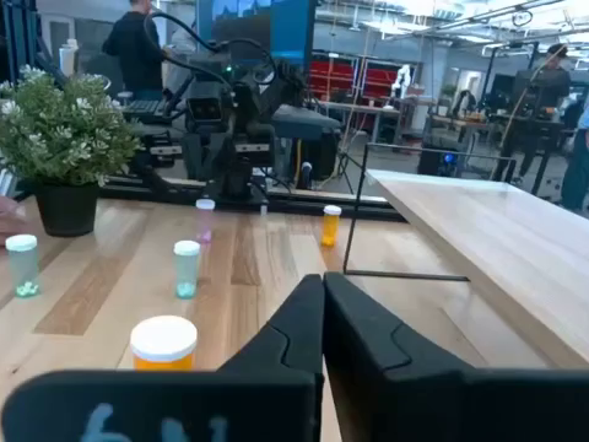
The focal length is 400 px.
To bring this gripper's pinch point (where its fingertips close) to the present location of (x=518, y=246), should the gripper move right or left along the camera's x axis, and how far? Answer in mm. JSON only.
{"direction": "right", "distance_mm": 160}

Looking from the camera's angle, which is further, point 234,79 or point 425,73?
point 425,73

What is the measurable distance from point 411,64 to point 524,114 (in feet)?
4.04

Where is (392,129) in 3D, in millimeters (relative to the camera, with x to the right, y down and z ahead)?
(1066, -1003, 4398)

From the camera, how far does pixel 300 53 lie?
105.4cm

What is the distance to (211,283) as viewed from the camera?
0.48 m

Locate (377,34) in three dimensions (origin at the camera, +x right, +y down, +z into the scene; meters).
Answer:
(0.855, -1.930, 4.151)

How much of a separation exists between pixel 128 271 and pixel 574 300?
0.44 m

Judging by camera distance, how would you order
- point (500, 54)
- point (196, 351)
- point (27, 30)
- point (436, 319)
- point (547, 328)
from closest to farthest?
point (547, 328)
point (196, 351)
point (436, 319)
point (27, 30)
point (500, 54)

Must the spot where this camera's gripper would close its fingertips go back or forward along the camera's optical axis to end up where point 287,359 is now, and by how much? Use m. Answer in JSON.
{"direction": "back", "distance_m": 0.049}

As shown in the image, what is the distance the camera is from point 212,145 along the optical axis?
0.55 meters

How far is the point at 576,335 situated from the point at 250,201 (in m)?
0.60

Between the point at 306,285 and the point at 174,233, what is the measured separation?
0.54 metres

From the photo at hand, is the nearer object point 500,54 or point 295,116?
point 295,116

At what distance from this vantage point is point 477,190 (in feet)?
1.54

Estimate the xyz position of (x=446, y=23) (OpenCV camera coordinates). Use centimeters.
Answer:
(155.1, -202.2, 411.1)

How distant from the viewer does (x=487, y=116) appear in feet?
13.84

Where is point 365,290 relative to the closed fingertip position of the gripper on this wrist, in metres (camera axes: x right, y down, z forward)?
(0.083, 0.071, 0.409)

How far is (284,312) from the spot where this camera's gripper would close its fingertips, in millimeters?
31

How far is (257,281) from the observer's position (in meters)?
0.50

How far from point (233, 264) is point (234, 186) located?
0.795ft

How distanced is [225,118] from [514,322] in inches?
18.46

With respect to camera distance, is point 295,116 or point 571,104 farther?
point 571,104

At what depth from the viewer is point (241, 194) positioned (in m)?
0.76

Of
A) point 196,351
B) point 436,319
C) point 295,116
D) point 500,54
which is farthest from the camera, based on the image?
point 500,54

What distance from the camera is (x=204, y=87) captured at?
1.805ft

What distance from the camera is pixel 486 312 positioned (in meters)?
0.50
